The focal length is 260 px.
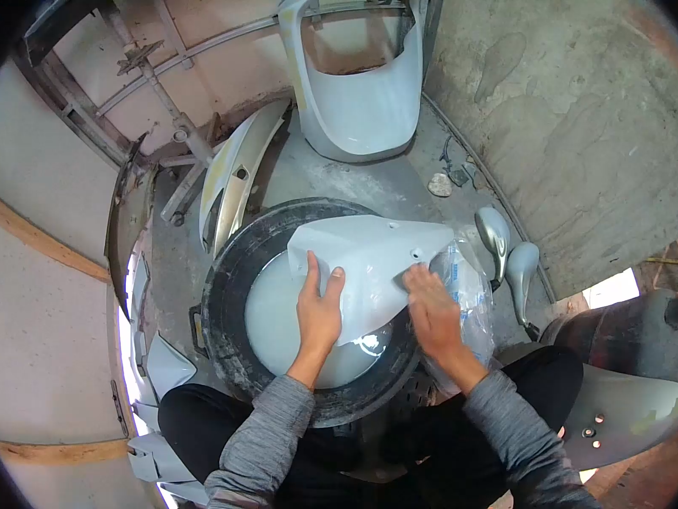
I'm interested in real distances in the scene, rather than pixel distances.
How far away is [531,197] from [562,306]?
1.238 feet

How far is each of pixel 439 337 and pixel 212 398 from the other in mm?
340

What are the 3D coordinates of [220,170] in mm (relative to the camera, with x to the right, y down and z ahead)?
(-364, -259, 712)

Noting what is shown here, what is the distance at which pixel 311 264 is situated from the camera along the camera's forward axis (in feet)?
1.35

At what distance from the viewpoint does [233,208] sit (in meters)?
0.68

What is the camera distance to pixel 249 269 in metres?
0.62

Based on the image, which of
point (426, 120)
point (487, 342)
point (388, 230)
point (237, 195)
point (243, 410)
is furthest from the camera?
point (426, 120)

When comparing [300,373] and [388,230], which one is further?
[388,230]

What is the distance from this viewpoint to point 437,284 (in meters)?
0.39

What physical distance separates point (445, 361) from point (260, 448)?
0.28 meters

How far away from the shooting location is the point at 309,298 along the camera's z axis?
372mm

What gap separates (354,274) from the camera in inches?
15.42

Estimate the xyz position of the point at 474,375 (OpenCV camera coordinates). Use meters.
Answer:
(0.199, 0.176, 0.316)

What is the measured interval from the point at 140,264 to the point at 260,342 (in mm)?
682

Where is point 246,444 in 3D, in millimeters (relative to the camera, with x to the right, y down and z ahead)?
(-118, 232, 244)

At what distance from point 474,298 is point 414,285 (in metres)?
0.21

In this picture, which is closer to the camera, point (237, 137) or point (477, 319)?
point (477, 319)

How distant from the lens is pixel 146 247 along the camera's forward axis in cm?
86.3

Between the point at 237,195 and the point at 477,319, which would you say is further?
the point at 237,195

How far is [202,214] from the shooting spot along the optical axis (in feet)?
2.36

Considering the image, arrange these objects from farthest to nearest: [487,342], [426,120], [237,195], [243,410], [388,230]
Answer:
[426,120] > [237,195] > [487,342] > [388,230] > [243,410]

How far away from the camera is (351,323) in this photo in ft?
1.19

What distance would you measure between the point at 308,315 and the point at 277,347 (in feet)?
0.88
